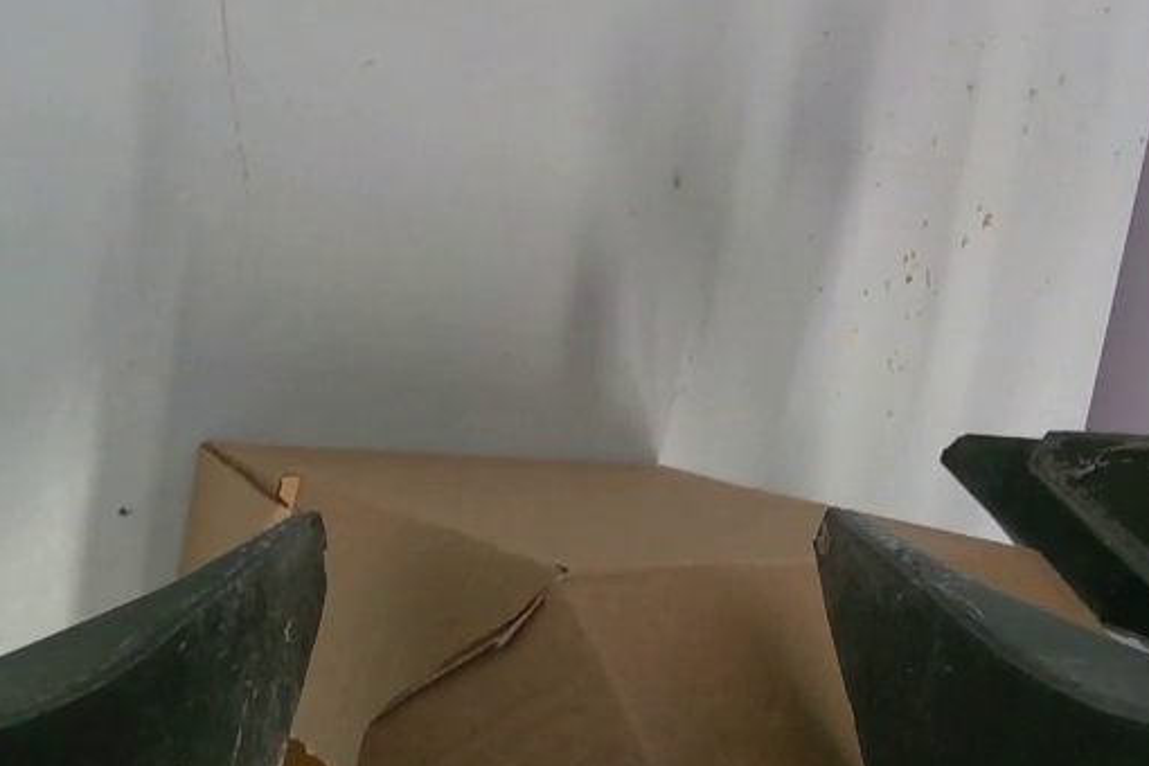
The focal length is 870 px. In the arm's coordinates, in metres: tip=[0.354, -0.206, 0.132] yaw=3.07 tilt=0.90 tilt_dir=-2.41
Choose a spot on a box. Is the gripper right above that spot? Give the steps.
Box: pixel (577, 695)
Where the gripper would land: (556, 503)
Offset right in the picture ≈ -0.022 m (as if seen from straight overhead; perspective puts the point's pixel right of the landing spot)
Offset up in the picture ≈ -0.012 m
Picture right, in the arm's axes = (cos(yaw), sin(yaw)) = (cos(3.07), sin(3.07)) = (-0.997, 0.072)
Picture up, in the arm's axes = (-sin(yaw), cos(yaw)) = (-0.072, -0.997)
Move = offset right × picture right + offset up × picture up = -0.022 × (-0.997, 0.072) + (-0.012) × (-0.072, -0.997) = (0.023, 0.010) m
New position = tip + move = (0.354, -0.206) + (0.023, 0.010) = (0.377, -0.196) m
Distance to move = √(0.023² + 0.010²) = 0.025 m
Lined up (within 0.02 m)? 0.025 ≥ 0.02, so no
